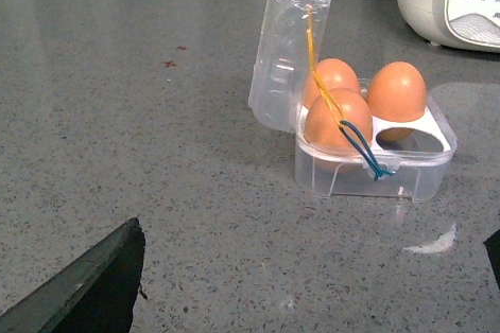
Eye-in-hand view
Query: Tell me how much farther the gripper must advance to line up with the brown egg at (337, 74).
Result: 19.4 cm.
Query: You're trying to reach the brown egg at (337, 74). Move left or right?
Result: Right.
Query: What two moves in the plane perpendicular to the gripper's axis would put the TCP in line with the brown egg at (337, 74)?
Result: Right 3.1 cm; down 3.2 cm.
